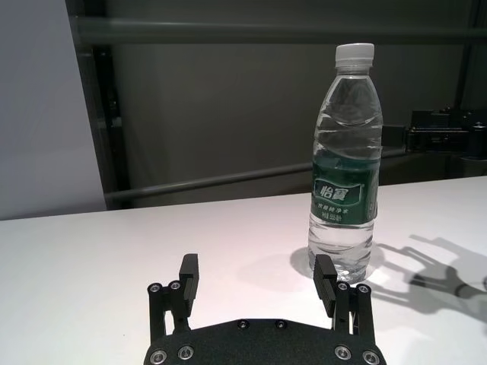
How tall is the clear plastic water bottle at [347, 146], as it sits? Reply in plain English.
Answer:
It stands 21.1 cm high.
